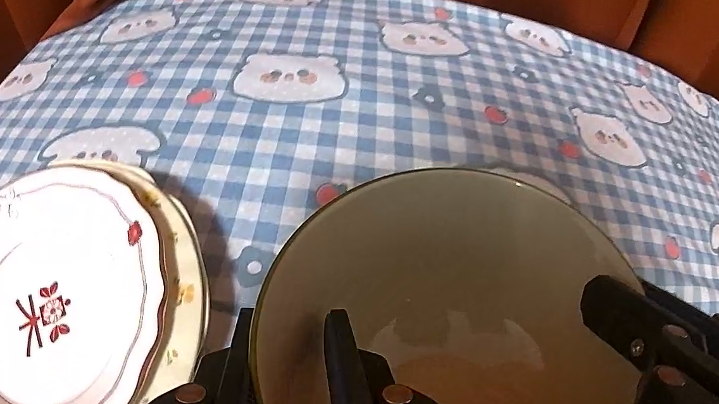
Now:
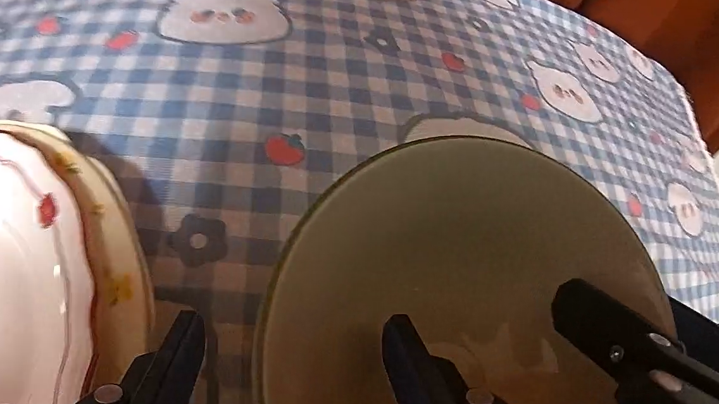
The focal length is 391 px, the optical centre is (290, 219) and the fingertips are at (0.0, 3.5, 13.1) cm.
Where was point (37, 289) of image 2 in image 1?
[120, 290]
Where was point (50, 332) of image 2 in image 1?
[126, 322]
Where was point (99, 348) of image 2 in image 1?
[161, 334]
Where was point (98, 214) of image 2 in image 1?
[173, 239]
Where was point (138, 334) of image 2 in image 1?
[194, 330]
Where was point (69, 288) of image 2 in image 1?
[145, 291]
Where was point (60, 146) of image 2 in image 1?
[147, 185]
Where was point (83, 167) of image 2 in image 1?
[164, 203]
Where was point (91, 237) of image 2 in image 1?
[166, 255]
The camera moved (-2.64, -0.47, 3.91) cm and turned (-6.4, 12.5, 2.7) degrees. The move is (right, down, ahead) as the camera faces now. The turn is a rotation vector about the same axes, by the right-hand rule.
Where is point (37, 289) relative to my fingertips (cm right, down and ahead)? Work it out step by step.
Match in image 1: (120, 290)
Lens distortion: too large to triangulate
Depth ~ 12.3 cm
Right of the camera ~ -9.6 cm
Down from the camera ~ 2.6 cm
Offset = (right, down, depth) - fingertips = (-9.6, 2.6, 12.3) - (0.0, 3.5, 13.1) = (-9.6, -0.9, -0.8) cm
Between the fingers? no
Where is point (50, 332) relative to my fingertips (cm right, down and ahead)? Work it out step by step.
Match in image 1: (126, 322)
Lens distortion: too large to triangulate
Depth ~ 11.1 cm
Right of the camera ~ -8.2 cm
Down from the camera ~ 3.9 cm
Offset = (right, down, depth) - fingertips = (-8.2, 3.9, 11.1) - (0.0, 3.5, 13.1) = (-8.2, 0.4, -2.0) cm
Between the fingers? no
